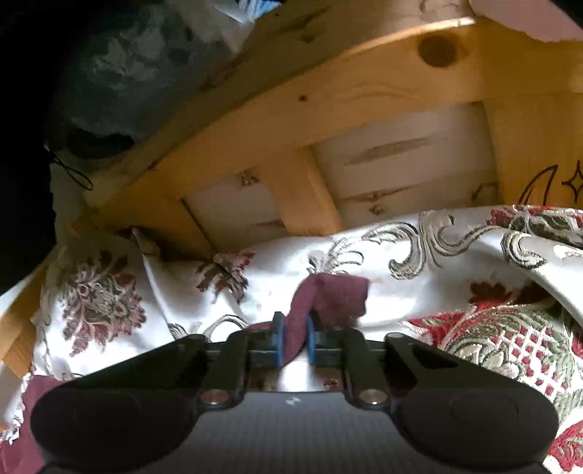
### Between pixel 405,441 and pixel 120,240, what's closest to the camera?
Pixel 405,441, by the look of it.

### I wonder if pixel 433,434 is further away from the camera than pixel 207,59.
no

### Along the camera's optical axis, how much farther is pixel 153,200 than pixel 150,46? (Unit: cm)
Roughly 17.1 centimetres farther from the camera.

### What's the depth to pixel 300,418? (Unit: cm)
Close to 5.0 centimetres.

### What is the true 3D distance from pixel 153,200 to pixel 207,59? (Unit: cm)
Around 19.5 centimetres.

